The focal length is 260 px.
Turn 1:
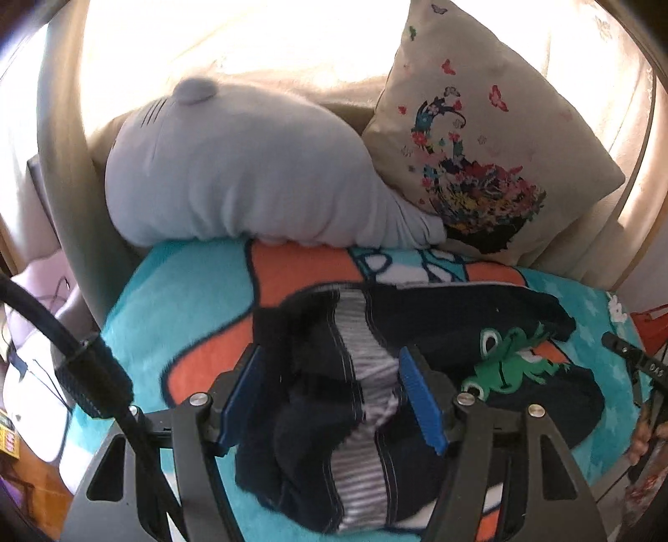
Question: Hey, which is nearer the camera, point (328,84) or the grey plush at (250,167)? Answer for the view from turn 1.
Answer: The grey plush at (250,167).

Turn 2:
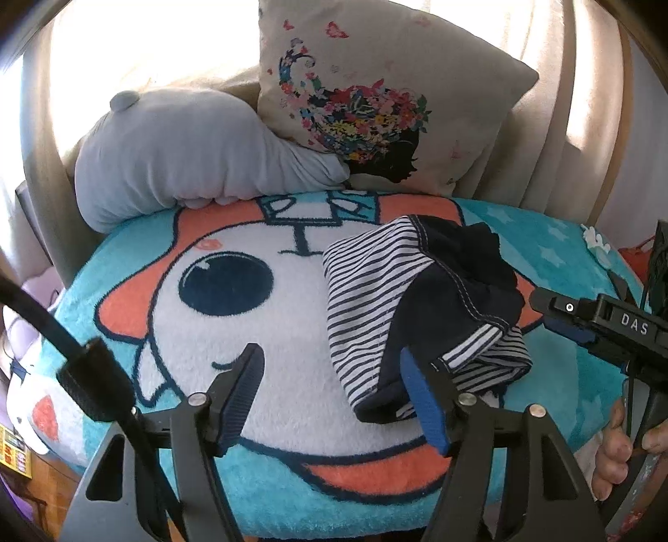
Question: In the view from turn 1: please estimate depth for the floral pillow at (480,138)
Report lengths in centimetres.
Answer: Around 19.5 cm.

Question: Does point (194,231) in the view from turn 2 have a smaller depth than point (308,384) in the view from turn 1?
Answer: No.

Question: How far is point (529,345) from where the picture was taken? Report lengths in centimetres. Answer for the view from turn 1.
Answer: Around 24.6 cm.

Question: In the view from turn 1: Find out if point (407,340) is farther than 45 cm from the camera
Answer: No.

